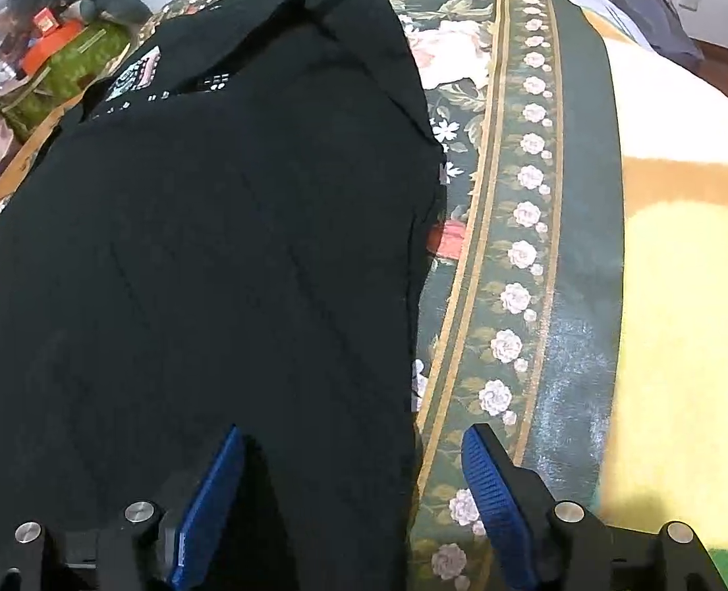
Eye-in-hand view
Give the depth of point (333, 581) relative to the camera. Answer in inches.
Approx. 3.8 inches.
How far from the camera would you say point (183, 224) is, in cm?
Approx. 16.1 centimeters.
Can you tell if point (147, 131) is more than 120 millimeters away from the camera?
Yep.
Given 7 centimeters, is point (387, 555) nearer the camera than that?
Nope.
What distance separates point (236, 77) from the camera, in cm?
Approx. 20.9 centimeters.
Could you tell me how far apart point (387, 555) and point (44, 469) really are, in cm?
Approx. 13.7 centimeters.
